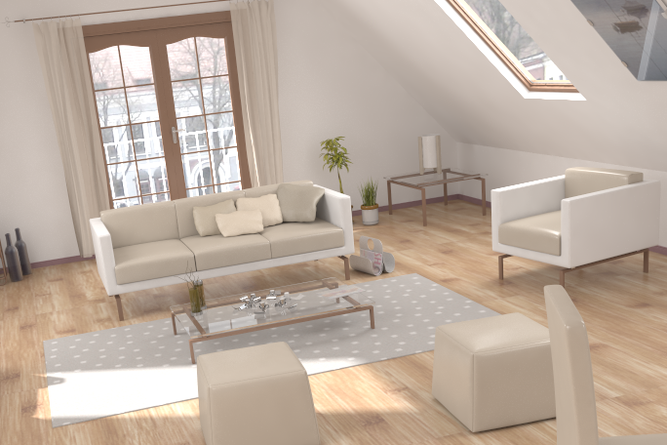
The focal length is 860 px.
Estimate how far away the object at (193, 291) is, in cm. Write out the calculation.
Opposite edges: (187, 267), (202, 310)
Real size: about 29.0 cm
Size in pixels = sqrt((202 - 187)^2 + (310 - 267)^2) = 46 px
Depth = focal length * real size / size in pixels = 860 * 29.0 / 46 = 542.2 cm
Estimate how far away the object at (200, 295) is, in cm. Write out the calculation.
Opposite edges: (197, 281), (200, 310)
Real size: about 19.2 cm
Size in pixels = sqrt((200 - 197)^2 + (310 - 281)^2) = 29 px
Depth = focal length * real size / size in pixels = 860 * 19.2 / 29 = 569.4 cm
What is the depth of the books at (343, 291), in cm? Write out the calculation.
Opposite edges: (323, 297), (359, 286)
Real size: about 24.3 cm
Size in pixels = sqrt((359 - 323)^2 + (297 - 286)^2) = 38 px
Depth = focal length * real size / size in pixels = 860 * 24.3 / 38 = 549.9 cm
